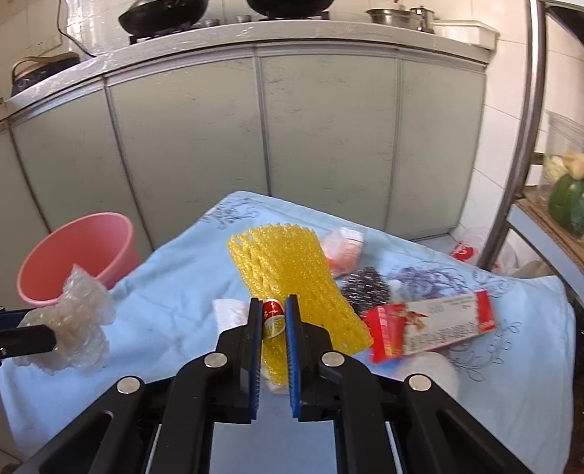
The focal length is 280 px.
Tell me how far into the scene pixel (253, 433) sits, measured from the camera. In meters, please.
0.177 m

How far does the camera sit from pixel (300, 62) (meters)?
0.614 m

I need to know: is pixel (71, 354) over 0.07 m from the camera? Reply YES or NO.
YES

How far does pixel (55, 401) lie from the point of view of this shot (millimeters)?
165 mm

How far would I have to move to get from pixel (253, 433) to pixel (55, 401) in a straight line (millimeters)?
197 mm

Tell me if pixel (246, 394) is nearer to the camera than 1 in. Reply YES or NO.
NO

